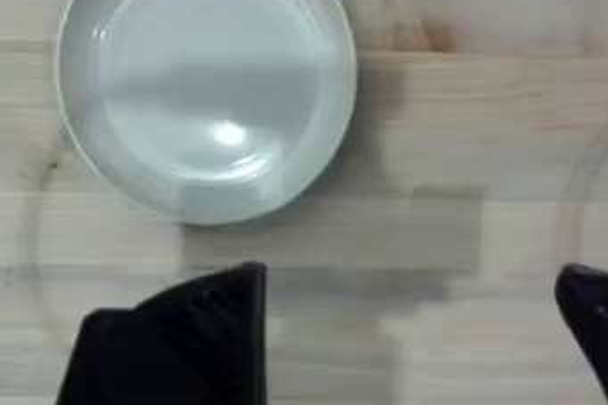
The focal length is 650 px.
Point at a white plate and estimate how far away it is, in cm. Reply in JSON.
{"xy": [205, 45], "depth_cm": 40.2}
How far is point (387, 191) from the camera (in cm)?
42.1
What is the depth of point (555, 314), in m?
0.44
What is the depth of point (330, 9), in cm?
39.9
